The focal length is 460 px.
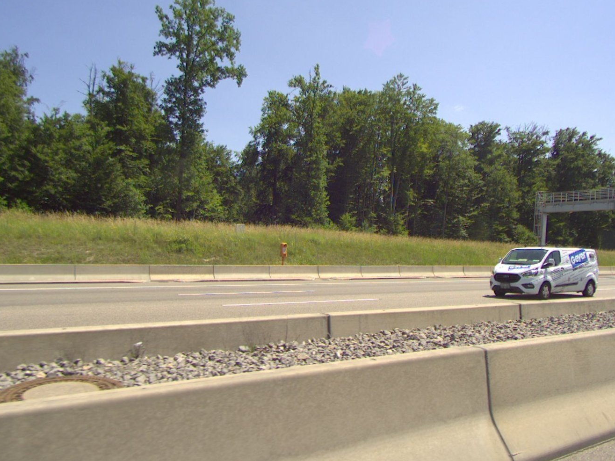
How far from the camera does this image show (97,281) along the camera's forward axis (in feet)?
63.3

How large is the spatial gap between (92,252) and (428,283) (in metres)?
18.3

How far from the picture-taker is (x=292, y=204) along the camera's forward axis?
58414 millimetres

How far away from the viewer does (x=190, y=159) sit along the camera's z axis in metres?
42.6

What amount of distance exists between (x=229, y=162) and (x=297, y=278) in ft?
164

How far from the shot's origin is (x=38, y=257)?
23.4m

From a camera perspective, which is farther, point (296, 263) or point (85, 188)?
point (85, 188)

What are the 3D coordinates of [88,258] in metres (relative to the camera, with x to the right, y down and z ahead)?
(-12.16, 1.50, 24.75)

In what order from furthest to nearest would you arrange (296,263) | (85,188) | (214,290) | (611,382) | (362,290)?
(85,188) → (296,263) → (362,290) → (214,290) → (611,382)

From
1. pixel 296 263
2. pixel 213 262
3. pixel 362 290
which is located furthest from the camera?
pixel 296 263

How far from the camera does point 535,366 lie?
3799mm

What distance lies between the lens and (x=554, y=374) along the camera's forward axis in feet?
13.0

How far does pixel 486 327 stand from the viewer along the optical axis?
5.74 meters

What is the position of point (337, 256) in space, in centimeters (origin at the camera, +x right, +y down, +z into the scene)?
(224, 196, 3525)

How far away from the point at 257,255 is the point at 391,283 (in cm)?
1128

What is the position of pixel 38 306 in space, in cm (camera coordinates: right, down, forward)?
(-659, 179, 1079)

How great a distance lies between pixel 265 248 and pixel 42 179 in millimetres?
21063

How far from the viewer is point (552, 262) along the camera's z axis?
1871 cm

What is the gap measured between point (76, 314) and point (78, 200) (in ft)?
118

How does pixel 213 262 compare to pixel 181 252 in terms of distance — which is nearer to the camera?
pixel 213 262

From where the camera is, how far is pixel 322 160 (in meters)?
58.0

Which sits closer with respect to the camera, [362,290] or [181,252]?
[362,290]

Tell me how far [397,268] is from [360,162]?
154 feet
